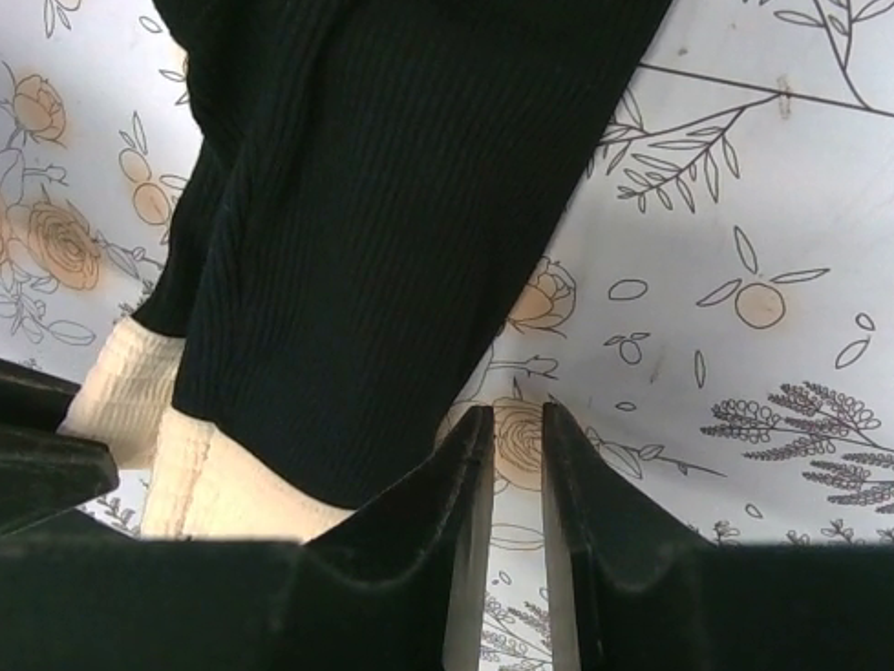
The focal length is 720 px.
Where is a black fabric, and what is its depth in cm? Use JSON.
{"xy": [415, 55], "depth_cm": 13.0}
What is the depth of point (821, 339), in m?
0.13
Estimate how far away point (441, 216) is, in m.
0.14
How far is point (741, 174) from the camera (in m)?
0.13
